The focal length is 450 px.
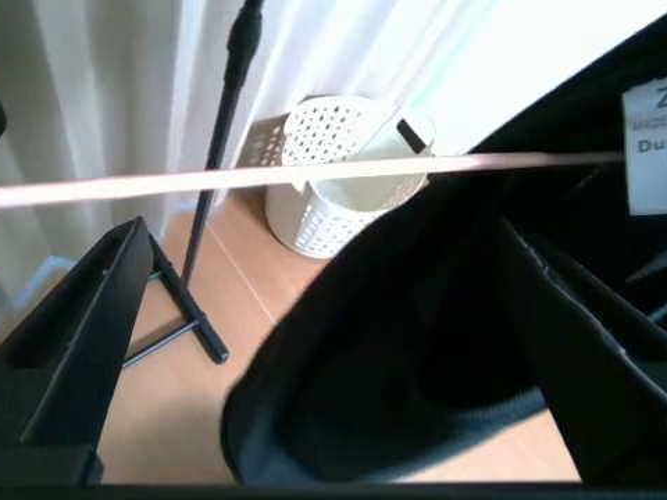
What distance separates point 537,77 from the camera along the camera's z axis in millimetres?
1389

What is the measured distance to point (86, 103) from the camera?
67.7cm

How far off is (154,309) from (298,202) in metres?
0.465

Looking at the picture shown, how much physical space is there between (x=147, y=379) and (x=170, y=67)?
28.35 inches

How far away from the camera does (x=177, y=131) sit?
2.836ft

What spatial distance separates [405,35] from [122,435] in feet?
3.868

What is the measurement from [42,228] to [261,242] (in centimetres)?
60.3

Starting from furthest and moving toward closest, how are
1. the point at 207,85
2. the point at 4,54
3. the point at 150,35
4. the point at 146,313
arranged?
the point at 146,313
the point at 207,85
the point at 150,35
the point at 4,54

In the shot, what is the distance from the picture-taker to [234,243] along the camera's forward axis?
1322 mm

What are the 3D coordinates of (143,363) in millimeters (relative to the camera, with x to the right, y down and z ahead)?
(-466, 278, 1057)

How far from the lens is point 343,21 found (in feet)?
3.177

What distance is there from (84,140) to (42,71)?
0.625 feet

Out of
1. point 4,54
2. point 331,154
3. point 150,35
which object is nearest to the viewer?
point 4,54

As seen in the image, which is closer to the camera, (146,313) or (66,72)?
(66,72)

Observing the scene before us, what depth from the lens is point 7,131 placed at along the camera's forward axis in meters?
0.620

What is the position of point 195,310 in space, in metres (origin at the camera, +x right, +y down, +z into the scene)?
(-0.362, 0.157, 1.139)

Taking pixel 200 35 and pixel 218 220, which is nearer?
pixel 200 35

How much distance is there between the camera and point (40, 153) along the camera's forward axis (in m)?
0.687

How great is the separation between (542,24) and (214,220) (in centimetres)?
106.0

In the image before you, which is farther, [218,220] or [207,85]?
[218,220]

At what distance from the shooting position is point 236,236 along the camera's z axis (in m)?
1.335

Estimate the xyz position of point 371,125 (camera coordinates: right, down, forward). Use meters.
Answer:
(0.110, -0.374, 1.367)

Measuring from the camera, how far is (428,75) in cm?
138.9
